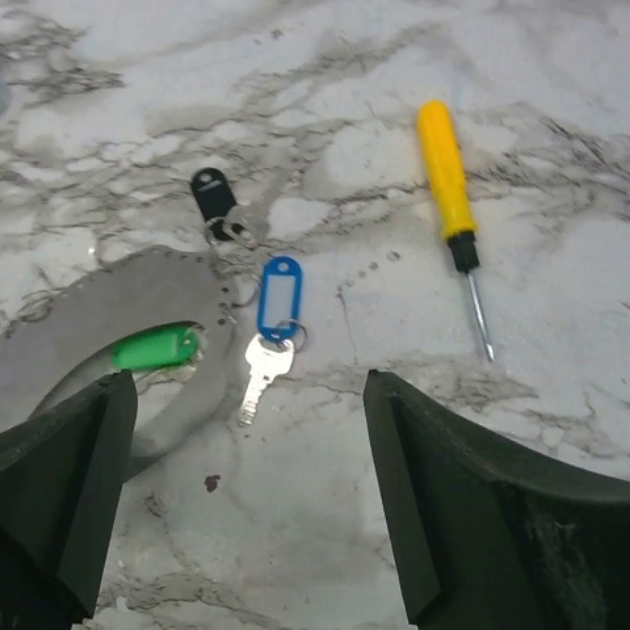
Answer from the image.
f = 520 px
If the blue-tagged key located at x=280, y=301 and the green-tagged key located at x=166, y=347 were accidentally swapped, on which side of the blue-tagged key located at x=280, y=301 would the green-tagged key located at x=166, y=347 then be, left or right?
A. left
B. right

B. right

Dragging the mouse pointer from the blue-tagged key located at x=280, y=301 to the green-tagged key located at x=166, y=347 in this image, which way would it move, right or left?
A. left
B. right

A. left

